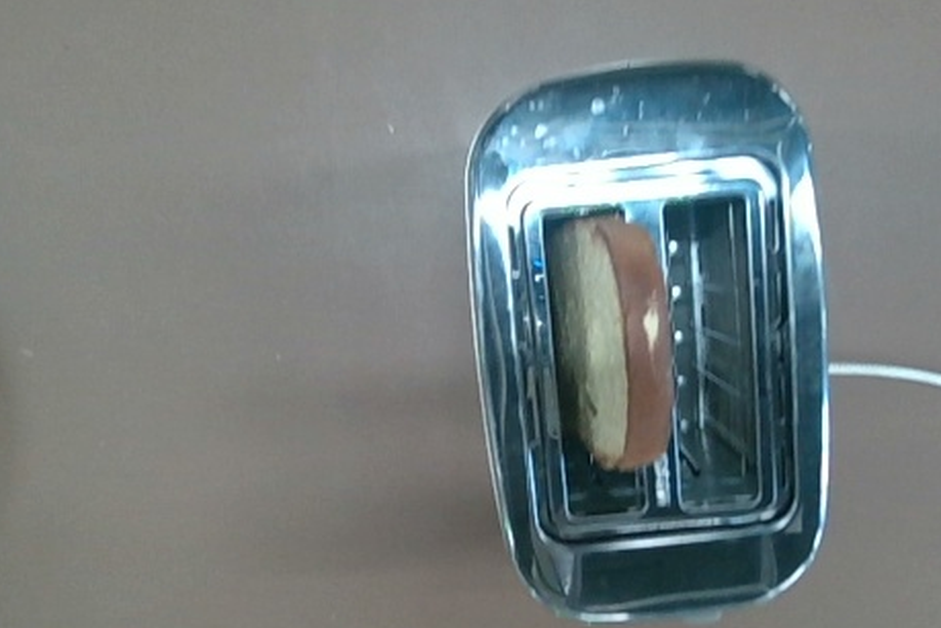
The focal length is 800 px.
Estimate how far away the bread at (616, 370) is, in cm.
32.1
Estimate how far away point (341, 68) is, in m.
0.506
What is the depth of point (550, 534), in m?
0.365
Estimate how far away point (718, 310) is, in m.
0.405
